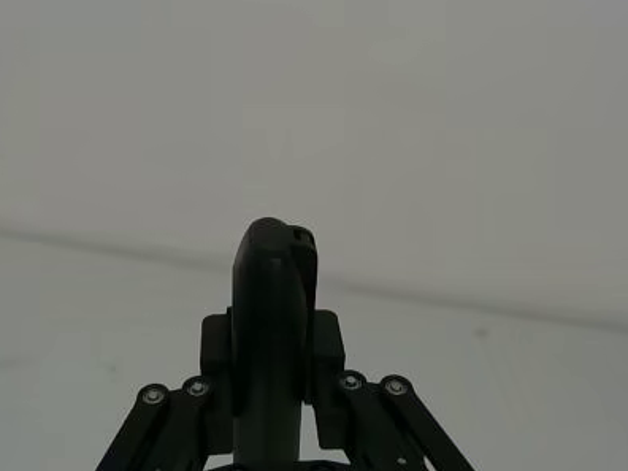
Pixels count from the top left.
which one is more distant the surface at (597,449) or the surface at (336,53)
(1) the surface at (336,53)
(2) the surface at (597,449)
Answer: 1
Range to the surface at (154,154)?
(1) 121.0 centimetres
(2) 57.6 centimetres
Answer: 2
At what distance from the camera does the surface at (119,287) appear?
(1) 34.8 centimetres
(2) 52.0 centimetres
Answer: 2
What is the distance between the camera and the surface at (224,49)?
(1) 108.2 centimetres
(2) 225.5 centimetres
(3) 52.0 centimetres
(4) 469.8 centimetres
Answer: 3
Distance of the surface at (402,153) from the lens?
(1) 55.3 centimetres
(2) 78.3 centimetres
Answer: 1
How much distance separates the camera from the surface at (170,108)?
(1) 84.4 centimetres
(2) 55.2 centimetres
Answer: 2
